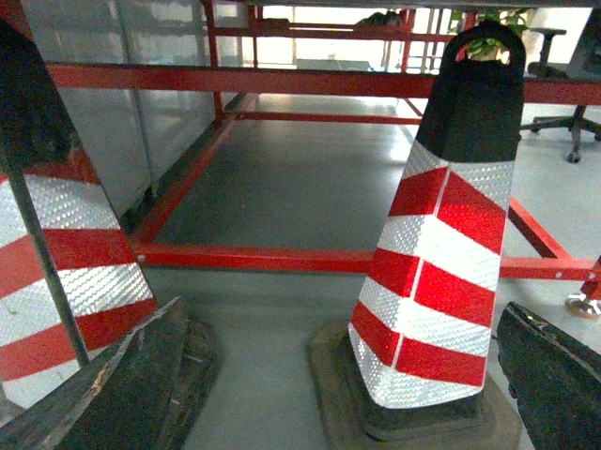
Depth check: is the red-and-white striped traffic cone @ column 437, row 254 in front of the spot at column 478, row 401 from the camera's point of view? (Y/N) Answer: Y
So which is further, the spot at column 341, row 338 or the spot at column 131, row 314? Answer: spot at column 341, row 338
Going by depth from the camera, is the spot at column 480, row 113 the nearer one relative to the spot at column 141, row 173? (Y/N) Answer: Y
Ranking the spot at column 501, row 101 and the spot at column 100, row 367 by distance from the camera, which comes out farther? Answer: spot at column 501, row 101
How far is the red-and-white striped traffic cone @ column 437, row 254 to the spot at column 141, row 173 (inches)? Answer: 42.4
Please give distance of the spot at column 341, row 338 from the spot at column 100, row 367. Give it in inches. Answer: 32.4
